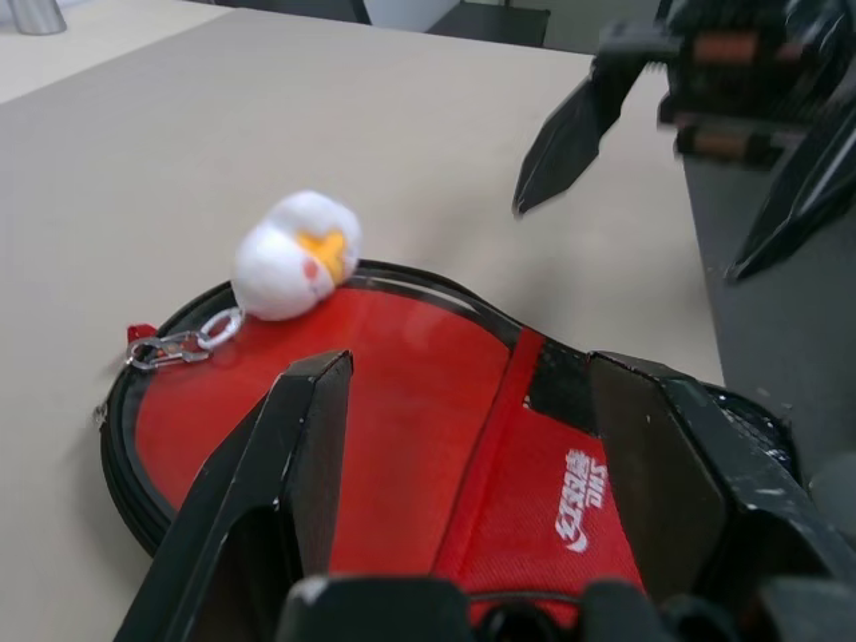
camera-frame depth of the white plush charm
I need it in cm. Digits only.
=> 23.6
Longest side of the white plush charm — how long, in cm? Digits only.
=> 6.9
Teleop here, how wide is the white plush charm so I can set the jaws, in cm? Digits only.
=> 4.5
